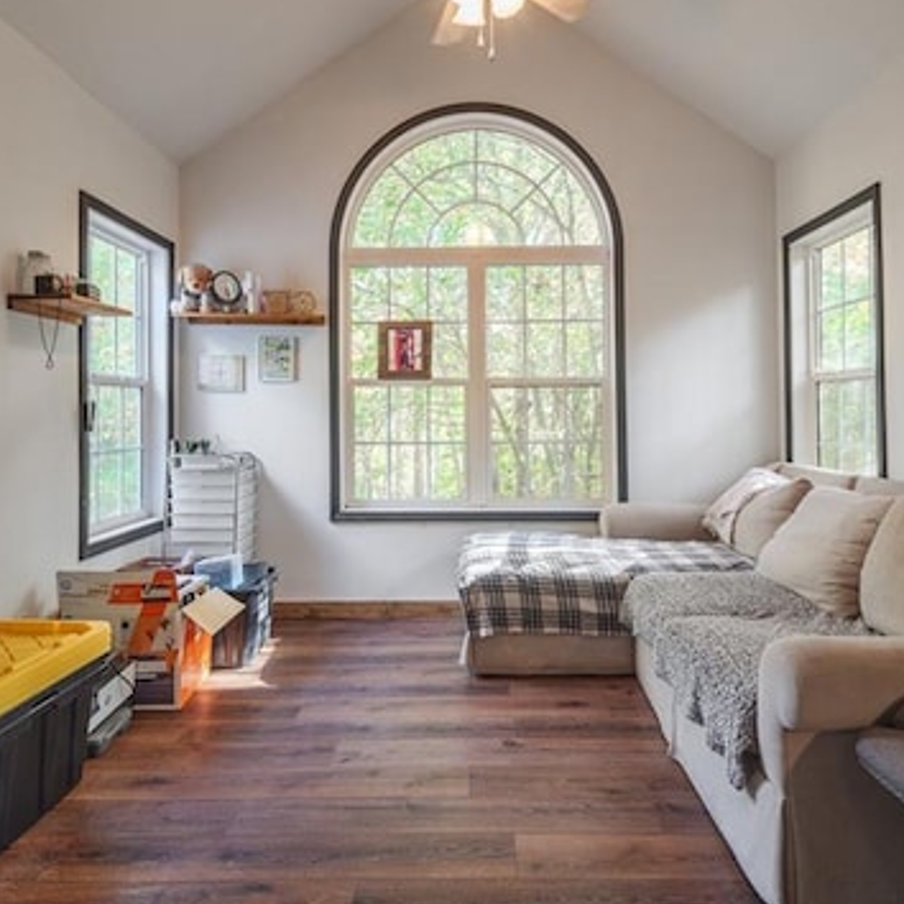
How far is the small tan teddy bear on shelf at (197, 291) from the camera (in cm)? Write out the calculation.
Edge pixels: (198, 263), (196, 313)
Actual size ≈ 26.9 cm
Apparent size = √((198 − 196)² + (313 − 263)²) = 50 px
Focal length ≈ 700 px
Distance from the camera = focal length × actual size / apparent size = 700 × 26.9 / 50 = 376.6 cm
